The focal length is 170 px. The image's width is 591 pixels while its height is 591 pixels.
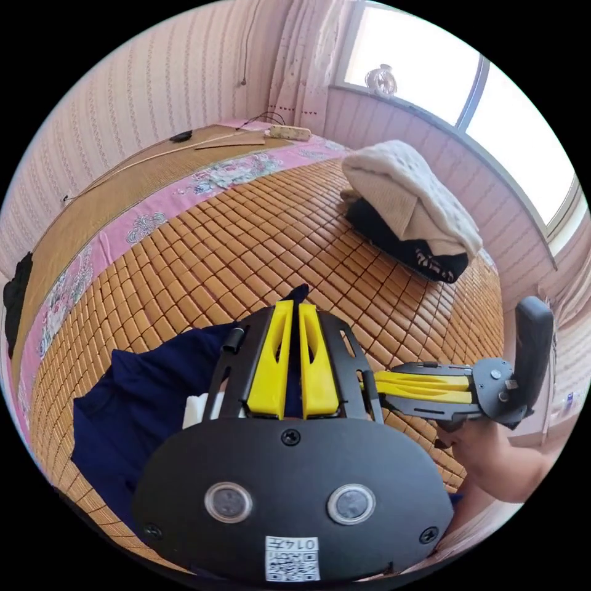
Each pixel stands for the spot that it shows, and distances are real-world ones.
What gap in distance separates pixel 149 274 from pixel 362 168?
0.427 meters

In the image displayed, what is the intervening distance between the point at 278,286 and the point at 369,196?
0.231 meters

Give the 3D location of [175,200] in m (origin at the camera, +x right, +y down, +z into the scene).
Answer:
(-0.320, -0.264, 0.338)

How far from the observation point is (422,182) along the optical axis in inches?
8.63

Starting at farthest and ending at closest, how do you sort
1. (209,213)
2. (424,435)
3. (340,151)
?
(340,151), (209,213), (424,435)

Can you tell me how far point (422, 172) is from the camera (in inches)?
9.40

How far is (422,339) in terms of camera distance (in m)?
0.269

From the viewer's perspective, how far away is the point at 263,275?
27.6 centimetres

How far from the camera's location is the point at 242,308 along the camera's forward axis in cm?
24.7

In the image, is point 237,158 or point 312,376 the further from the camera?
point 237,158

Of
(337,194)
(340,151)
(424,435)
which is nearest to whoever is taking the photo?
(424,435)

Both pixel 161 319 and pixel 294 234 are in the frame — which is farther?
pixel 294 234

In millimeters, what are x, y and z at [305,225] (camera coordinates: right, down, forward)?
(16, -158, 341)

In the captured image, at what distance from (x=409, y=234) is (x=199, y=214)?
425 millimetres

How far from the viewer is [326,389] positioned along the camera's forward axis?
2.63 inches

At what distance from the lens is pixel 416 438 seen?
7.28 inches

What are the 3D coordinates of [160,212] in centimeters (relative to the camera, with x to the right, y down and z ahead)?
(-33.8, -22.0, 31.5)

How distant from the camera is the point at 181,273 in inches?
10.01

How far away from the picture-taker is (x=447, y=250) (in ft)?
0.757

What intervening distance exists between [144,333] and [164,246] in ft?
0.574

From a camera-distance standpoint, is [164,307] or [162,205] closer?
[164,307]

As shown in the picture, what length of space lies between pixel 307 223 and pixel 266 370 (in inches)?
13.20

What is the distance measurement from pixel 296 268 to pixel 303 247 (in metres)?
0.051
